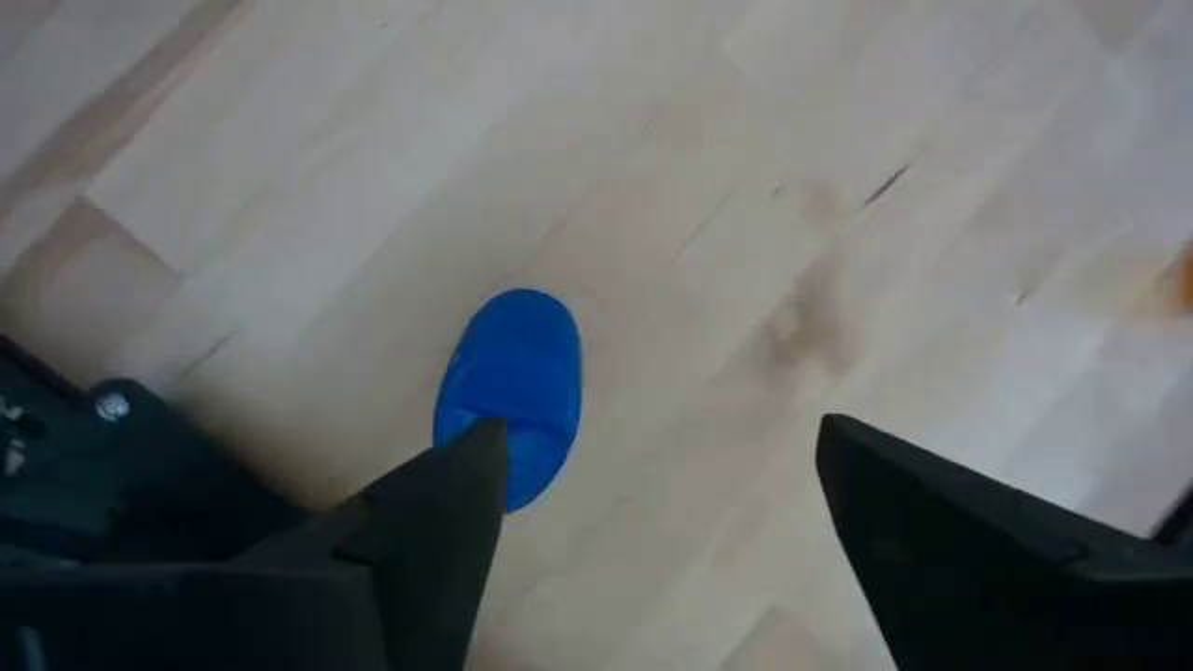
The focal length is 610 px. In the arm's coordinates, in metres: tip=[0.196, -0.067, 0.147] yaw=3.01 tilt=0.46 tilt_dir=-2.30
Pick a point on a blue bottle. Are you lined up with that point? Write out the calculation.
Blue bottle: at (513, 390)
Going straight down, the gripper lands at: (568, 410)
Gap right in the picture: about -0.016 m
Gap up in the picture: about 0.006 m
Picture right, in the arm's axes = (cos(yaw), sin(yaw)) = (cos(3.01), sin(3.01)) = (-0.991, 0.131)
Picture up, in the arm's axes = (-sin(yaw), cos(yaw)) = (-0.131, -0.991)
Move = gap right * picture right + gap up * picture up = -0.016 * (-0.991, 0.131) + 0.006 * (-0.131, -0.991) = (0.015, -0.008) m
New position = tip + move = (0.196, -0.067) + (0.015, -0.008) = (0.211, -0.075) m
Distance to move = sqrt(0.015^2 + (-0.008)^2) = 0.017 m
Lined up (within 0.02 m)? 0.017 < 0.02, so yes
